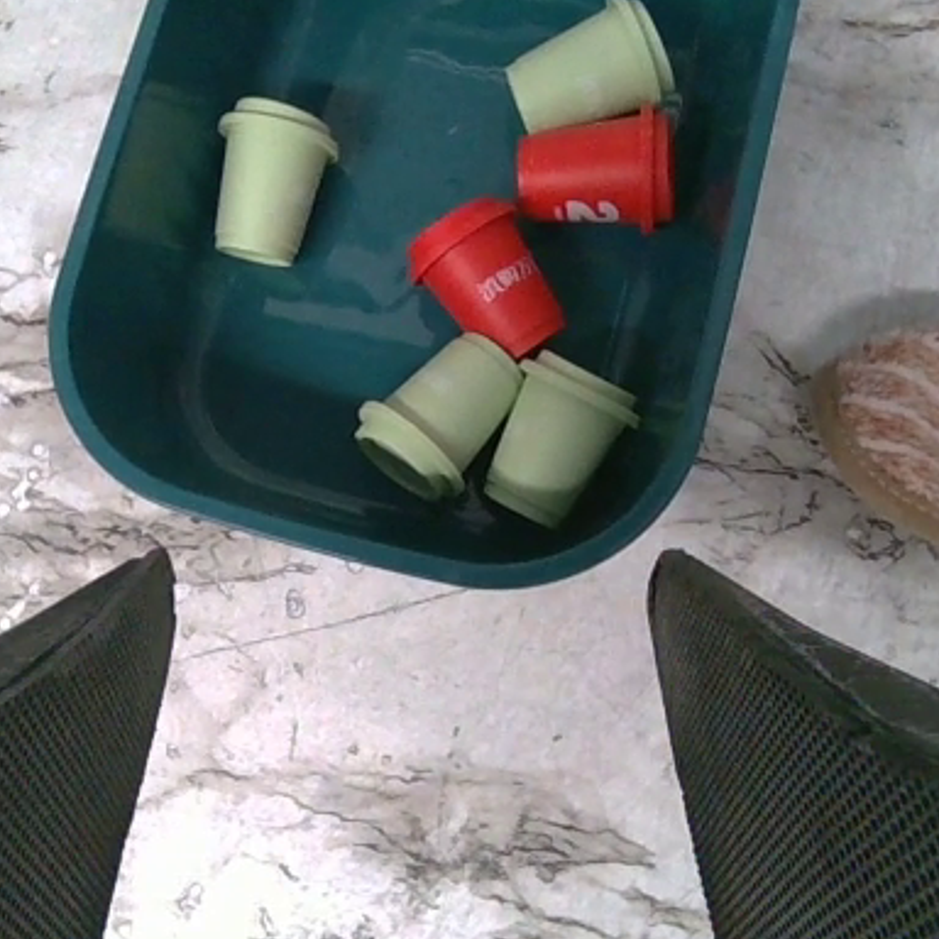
the red pod at (473, 255) width (real): 3 cm
the red pod at (473, 255) long side: 4 cm
